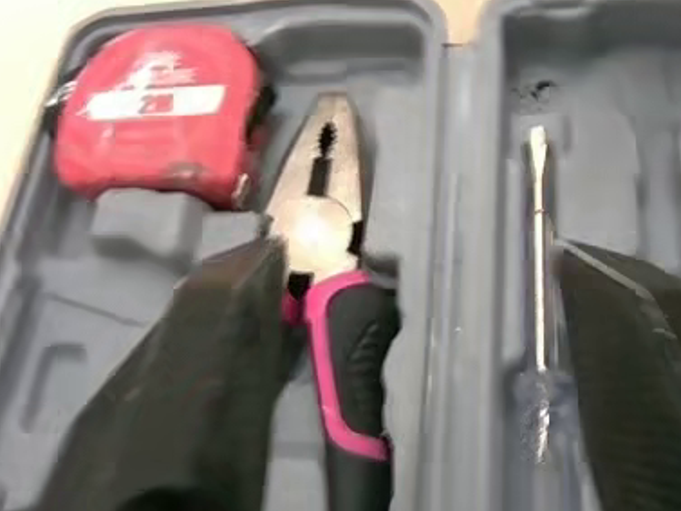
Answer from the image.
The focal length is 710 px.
- depth check: pixel column 672, row 371 vs pixel column 304, row 17, which is farther
Format: JSON
- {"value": "pixel column 304, row 17"}
- Distance from the red tape measure at column 161, row 118 to pixel column 398, row 13 in metres? Format: JSON
- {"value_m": 0.072}
- Which lies at a shorter distance from the camera: pixel column 620, row 206 or pixel column 349, row 56? Format: JSON
- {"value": "pixel column 620, row 206"}
- Could you work out the distance between pixel column 47, row 410 and pixel column 672, row 371 in metres? Format: JSON
- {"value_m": 0.168}
- What distance separates the red tape measure at column 161, row 118 from the camera in metres? Format: JSON
- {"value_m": 0.196}
- What's the distance from my viewpoint to pixel column 398, row 13 in metres? Format: JSON
- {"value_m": 0.202}
- What's the distance between pixel column 304, row 17 and pixel column 349, row 56 in metres? Format: JSON
- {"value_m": 0.018}
- Tell me the distance between the camera and pixel column 488, row 120. (Unit: metres) Format: JSON
- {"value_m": 0.177}
